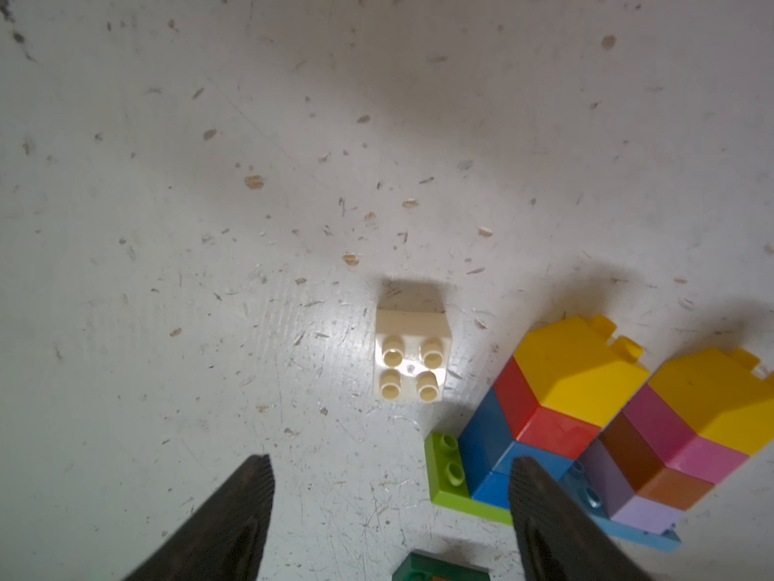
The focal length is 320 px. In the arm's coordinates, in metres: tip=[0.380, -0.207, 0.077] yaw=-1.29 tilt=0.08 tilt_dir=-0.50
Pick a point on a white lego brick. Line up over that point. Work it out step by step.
White lego brick: pixel (413, 335)
Going straight down, the gripper lands at: (385, 378)
Gap right in the image: about 0.012 m
Gap up in the image: about 0.019 m
Image right, in the arm's axes = (cos(yaw), sin(yaw)) = (cos(-1.29), sin(-1.29)) = (0.277, -0.961)
Image up, in the arm's axes = (-sin(yaw), cos(yaw)) = (0.961, 0.277)
Move = gap right * image right + gap up * image up = 0.012 * (0.277, -0.961) + 0.019 * (0.961, 0.277) = (0.022, -0.006) m
New position = tip + move = (0.380, -0.207) + (0.022, -0.006) = (0.402, -0.213) m
Length of the move = sqrt(0.022^2 + (-0.006)^2) = 0.023 m
Lined up before moving (within 0.02 m)? 0.023 >= 0.02, so no
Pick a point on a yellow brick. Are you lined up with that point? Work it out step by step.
Yellow brick: pixel (584, 376)
Going straight down, the gripper lands at: (385, 378)
Gap right in the image: about 0.075 m
Gap up in the image: about 0.008 m
Image right, in the arm's axes = (cos(yaw), sin(yaw)) = (cos(-1.29), sin(-1.29)) = (0.277, -0.961)
Image up, in the arm's axes = (-sin(yaw), cos(yaw)) = (0.961, 0.277)
Move = gap right * image right + gap up * image up = 0.075 * (0.277, -0.961) + 0.008 * (0.961, 0.277) = (0.028, -0.070) m
New position = tip + move = (0.380, -0.207) + (0.028, -0.070) = (0.408, -0.277) m
Length of the move = sqrt(0.028^2 + (-0.070)^2) = 0.075 m
Lined up (within 0.02 m)? 0.075 >= 0.02, so no
